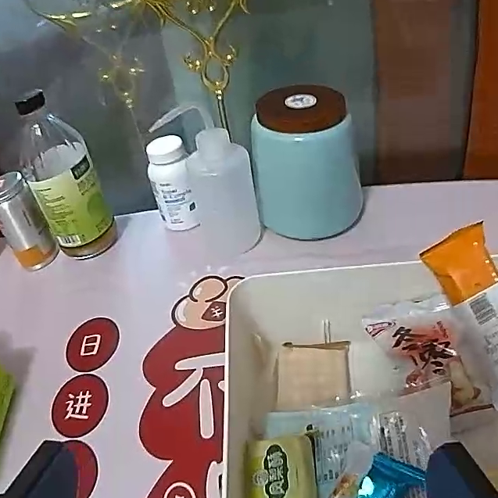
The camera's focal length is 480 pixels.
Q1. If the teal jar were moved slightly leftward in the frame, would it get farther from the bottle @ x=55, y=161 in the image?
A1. No.

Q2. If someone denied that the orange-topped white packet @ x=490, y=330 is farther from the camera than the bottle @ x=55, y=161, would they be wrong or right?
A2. Right.

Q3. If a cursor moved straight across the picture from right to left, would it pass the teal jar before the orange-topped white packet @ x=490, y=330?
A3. No.

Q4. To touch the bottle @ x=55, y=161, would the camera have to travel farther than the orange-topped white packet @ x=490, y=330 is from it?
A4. Yes.

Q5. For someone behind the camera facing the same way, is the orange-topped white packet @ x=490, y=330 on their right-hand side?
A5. Yes.

